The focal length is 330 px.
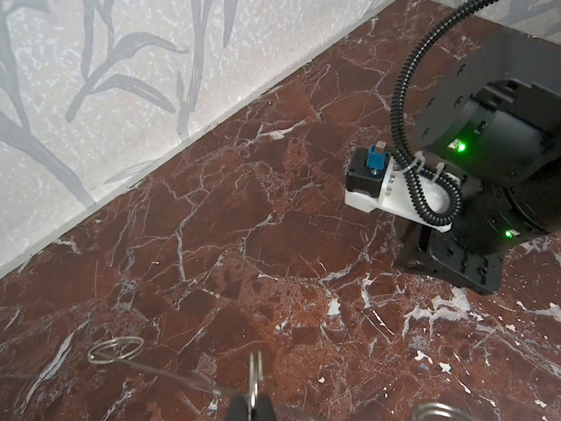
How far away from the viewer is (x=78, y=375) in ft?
1.288

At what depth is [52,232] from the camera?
0.526 metres

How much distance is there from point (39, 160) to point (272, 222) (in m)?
0.365

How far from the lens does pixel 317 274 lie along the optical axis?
428mm

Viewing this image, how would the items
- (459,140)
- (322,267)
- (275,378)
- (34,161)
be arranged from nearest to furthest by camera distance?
(459,140) < (275,378) < (322,267) < (34,161)

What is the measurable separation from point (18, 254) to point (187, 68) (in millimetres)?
408

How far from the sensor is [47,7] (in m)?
0.394

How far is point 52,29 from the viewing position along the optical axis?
16.11 inches

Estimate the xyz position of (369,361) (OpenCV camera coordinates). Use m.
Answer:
(0.096, 0.155, 0.366)

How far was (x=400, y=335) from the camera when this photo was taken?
37.7 cm

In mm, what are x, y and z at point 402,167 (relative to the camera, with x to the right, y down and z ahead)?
(93, -30, 267)

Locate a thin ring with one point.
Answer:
(254, 373)

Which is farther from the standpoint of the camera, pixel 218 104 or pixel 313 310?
pixel 218 104

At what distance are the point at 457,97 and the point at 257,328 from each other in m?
0.304

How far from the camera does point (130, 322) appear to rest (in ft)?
1.385

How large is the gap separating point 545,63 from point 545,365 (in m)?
0.294

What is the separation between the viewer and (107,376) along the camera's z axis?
15.25 inches

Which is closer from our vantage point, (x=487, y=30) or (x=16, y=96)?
(x=16, y=96)
